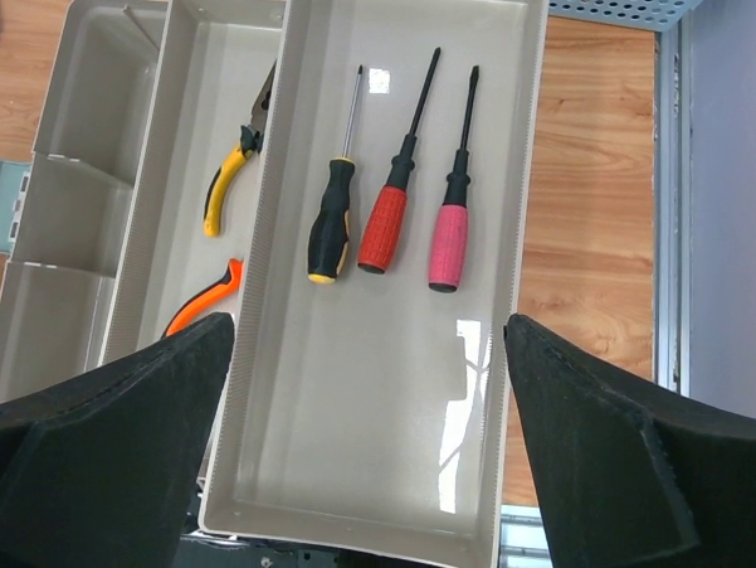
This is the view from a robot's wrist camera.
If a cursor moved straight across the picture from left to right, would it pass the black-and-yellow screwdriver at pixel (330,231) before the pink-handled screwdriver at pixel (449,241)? Yes.
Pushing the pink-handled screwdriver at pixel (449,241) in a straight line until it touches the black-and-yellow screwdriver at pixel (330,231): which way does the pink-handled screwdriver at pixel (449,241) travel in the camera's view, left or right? Left.
